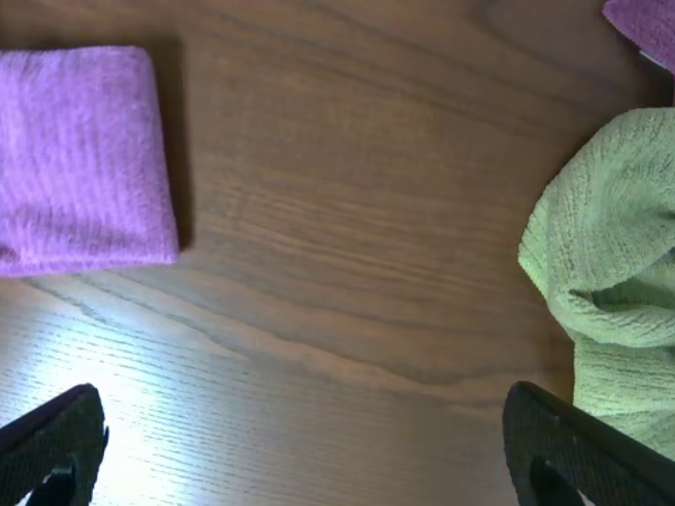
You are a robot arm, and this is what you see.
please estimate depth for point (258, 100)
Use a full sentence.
The camera sees point (258, 100) at a depth of 11.3 in.
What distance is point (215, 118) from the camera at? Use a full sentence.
The distance from the camera to point (215, 118) is 11.2 in.
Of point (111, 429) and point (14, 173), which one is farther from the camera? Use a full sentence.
Of point (14, 173) and point (111, 429), the more remote from the camera is point (111, 429).
